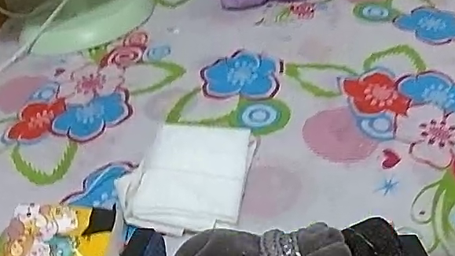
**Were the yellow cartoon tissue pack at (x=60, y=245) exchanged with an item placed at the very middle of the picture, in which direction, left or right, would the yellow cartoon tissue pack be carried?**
right

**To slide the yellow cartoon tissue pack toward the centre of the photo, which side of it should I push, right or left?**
left

